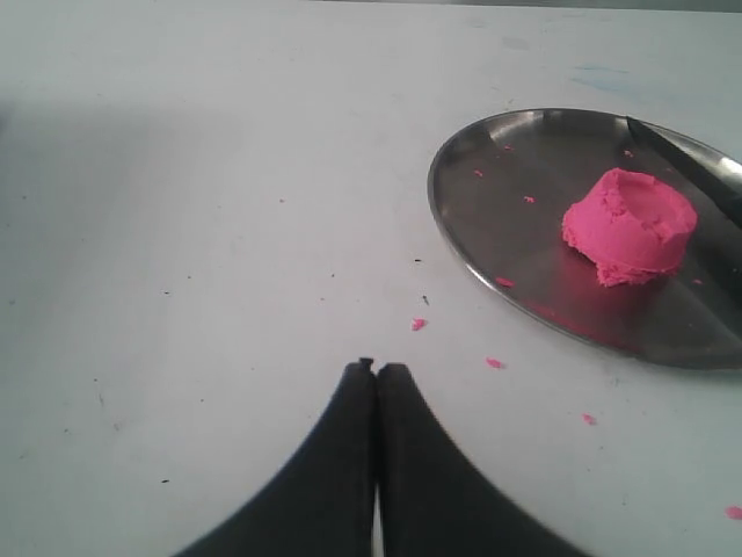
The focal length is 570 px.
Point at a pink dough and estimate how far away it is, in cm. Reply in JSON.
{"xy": [632, 224], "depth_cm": 32.9}
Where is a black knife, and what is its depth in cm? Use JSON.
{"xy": [696, 168], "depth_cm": 44.6}
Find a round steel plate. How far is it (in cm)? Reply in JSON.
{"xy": [499, 197], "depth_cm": 40.0}
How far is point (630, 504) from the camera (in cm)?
24.0
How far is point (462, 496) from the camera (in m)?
0.071
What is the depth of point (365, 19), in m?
0.650
